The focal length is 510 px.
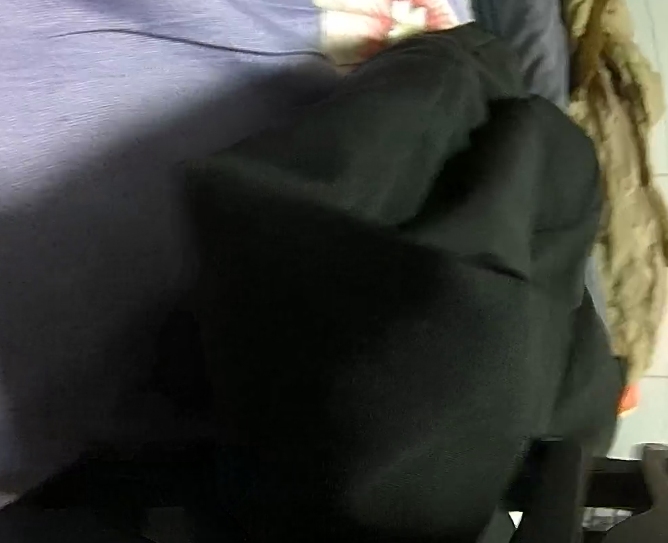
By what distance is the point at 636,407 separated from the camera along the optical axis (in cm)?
126.9

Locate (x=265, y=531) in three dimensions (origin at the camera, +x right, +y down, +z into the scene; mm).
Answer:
(-12, 41, 74)

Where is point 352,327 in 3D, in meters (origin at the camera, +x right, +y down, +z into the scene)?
(0.003, 0.008, 0.074)

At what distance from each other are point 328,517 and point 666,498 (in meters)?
0.055

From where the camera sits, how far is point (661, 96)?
0.864 metres

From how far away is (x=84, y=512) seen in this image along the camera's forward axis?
6.8 centimetres

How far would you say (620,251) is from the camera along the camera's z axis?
72.5 centimetres

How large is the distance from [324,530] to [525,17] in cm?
81.2

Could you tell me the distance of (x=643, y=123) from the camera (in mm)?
778

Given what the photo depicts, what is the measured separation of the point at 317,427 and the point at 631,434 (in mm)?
1576

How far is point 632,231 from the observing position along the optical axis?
72.6 centimetres

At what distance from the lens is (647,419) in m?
1.254

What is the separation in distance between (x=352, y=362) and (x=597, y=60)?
0.894 meters

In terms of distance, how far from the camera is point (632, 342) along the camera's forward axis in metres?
0.755

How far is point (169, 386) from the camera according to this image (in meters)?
0.101

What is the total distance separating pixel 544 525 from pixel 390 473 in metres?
0.026

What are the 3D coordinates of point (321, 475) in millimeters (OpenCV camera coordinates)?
(-2, 31, 73)
